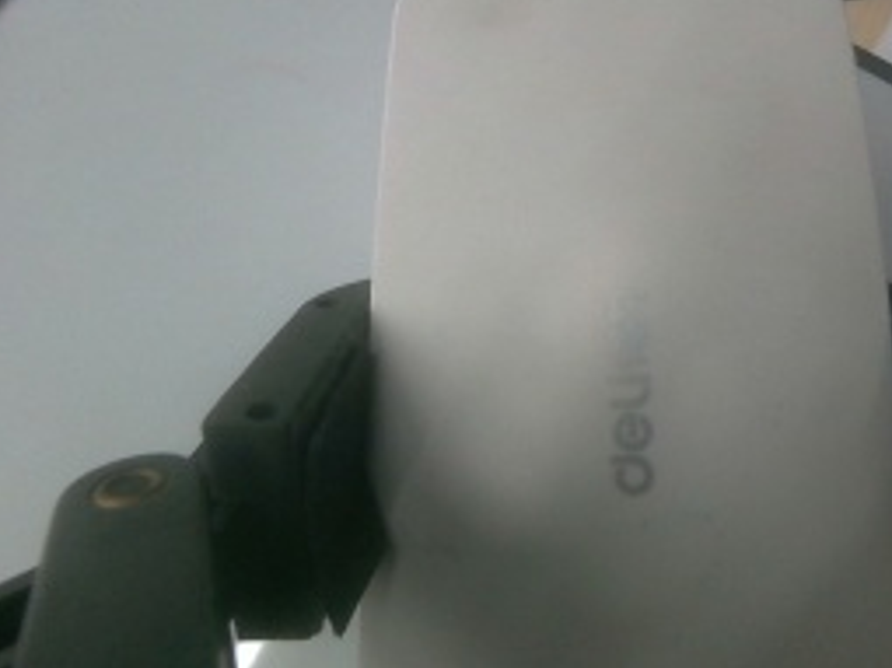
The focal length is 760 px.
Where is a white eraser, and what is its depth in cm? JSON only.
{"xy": [645, 323], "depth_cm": 8.6}
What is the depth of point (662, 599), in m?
0.08
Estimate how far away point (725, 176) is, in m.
0.09
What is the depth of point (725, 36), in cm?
9.2
